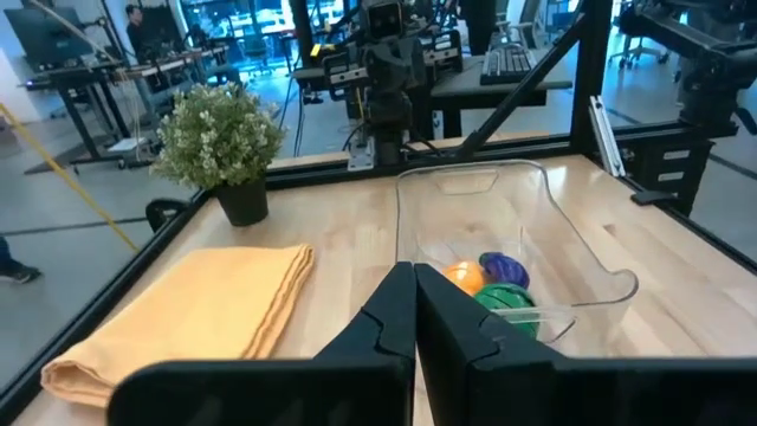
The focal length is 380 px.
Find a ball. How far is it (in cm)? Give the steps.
Location: (503, 268)
Edges: (480, 264), (528, 273)
Span in the image = √((528 − 480)² + (273 − 264)²) = 49 px
Actual span ≈ 4.9 cm
Distance from the camera = focal length × actual span ÷ span in the image = 380 × 4.9 ÷ 49 = 38.0 cm
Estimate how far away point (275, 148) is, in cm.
56.4
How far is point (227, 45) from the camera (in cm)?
423.6
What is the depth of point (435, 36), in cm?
50.1
